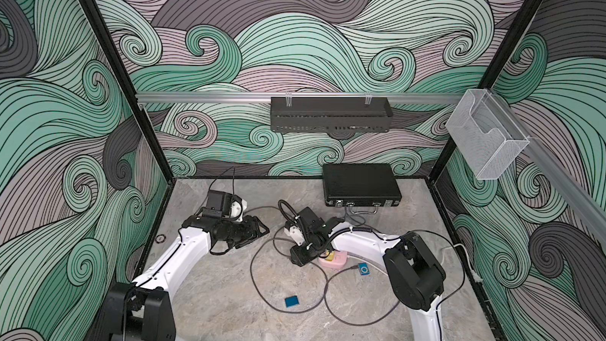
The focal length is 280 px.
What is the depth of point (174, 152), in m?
1.188
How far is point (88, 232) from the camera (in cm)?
78.1
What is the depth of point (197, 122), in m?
1.072
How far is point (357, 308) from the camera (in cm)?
86.8
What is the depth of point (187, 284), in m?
0.921
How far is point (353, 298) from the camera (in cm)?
88.8
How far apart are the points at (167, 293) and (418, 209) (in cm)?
100.4
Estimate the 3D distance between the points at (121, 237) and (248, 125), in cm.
60.5
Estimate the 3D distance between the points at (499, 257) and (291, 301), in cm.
68.8
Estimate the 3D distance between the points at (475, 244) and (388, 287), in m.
0.385
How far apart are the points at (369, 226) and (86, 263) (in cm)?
93.2
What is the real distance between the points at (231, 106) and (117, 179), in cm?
46.3
